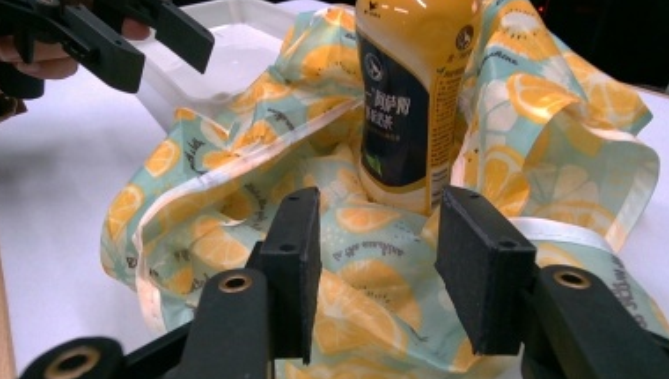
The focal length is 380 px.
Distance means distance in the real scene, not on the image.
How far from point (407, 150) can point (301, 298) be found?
0.14 m

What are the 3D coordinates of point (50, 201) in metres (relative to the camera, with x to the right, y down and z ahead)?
(-0.206, 0.009, 0.283)

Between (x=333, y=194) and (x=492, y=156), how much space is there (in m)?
0.10

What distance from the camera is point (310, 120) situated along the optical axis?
224 mm

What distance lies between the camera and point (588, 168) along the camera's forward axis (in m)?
0.15

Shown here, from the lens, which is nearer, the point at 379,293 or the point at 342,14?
the point at 379,293

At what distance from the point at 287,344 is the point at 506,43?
15.7 cm

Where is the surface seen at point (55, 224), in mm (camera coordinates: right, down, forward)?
(-188, 24, 263)

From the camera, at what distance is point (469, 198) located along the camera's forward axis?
9.3 centimetres

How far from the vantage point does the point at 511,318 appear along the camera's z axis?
0.07 metres

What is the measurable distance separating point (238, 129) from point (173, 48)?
0.08 metres

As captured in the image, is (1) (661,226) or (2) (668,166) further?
(2) (668,166)

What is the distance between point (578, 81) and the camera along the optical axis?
0.18 metres

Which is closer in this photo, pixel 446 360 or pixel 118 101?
pixel 446 360

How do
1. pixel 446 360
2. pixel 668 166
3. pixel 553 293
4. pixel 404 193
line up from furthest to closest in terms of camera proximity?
pixel 668 166 > pixel 404 193 > pixel 446 360 > pixel 553 293

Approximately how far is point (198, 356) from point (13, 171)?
356mm

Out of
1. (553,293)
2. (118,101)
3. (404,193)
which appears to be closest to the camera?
(553,293)

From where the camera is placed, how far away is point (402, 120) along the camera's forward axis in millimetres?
192

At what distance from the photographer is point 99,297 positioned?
0.21 meters

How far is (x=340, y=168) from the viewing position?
0.24m

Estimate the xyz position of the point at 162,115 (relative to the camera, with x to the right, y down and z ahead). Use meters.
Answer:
(-0.164, -0.071, 0.372)

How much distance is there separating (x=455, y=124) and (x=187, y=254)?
0.15 metres

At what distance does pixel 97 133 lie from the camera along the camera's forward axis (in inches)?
14.00
